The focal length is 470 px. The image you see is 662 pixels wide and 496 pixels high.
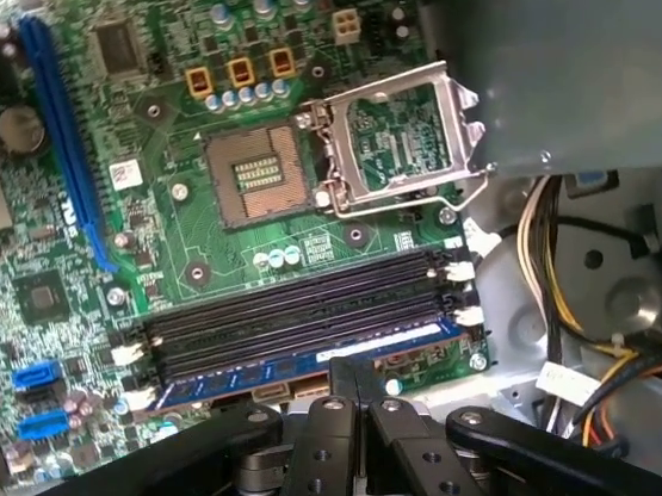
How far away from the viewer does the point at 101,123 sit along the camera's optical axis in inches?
8.07

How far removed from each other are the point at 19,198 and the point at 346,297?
15.4 cm

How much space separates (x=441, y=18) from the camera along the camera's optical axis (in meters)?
0.209

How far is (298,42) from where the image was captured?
0.676 ft

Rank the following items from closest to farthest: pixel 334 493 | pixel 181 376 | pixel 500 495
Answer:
1. pixel 334 493
2. pixel 500 495
3. pixel 181 376

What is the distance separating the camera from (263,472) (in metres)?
0.104

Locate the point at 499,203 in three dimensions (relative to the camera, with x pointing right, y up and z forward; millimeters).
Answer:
(81, 22, 230)

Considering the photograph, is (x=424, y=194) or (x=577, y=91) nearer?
(x=577, y=91)

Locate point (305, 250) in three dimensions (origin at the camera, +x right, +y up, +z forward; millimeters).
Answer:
(-12, -1, 217)

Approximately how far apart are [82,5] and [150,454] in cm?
19.5

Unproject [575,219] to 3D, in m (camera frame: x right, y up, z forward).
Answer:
(0.120, 0.014, 0.233)

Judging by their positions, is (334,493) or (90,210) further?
(90,210)

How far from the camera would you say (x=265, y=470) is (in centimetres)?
10.4

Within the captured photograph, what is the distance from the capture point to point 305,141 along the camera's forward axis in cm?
21.1

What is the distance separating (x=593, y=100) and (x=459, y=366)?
0.144m

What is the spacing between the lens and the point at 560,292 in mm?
234

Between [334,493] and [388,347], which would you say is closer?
[334,493]

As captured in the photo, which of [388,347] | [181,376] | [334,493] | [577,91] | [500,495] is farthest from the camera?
[181,376]

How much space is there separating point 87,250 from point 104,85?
0.074 meters

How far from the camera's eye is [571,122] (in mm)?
134

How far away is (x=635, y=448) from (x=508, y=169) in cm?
13.9

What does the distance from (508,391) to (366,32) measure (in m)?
0.185

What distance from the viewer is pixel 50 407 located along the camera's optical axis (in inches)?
8.56
